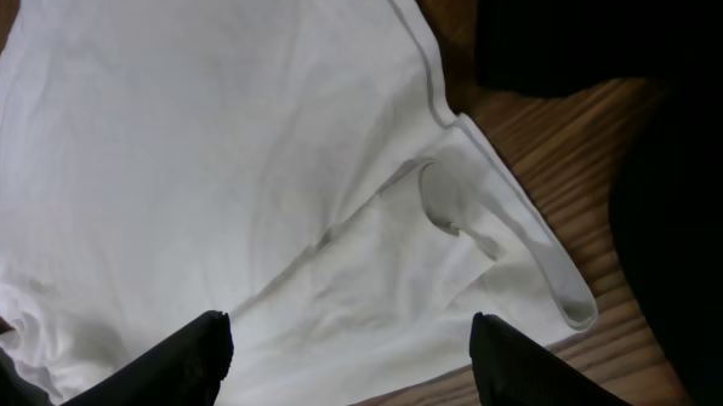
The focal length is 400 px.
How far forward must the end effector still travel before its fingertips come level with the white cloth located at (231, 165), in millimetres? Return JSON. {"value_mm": 143}
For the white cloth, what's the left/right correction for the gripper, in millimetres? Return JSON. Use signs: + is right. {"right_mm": -71}
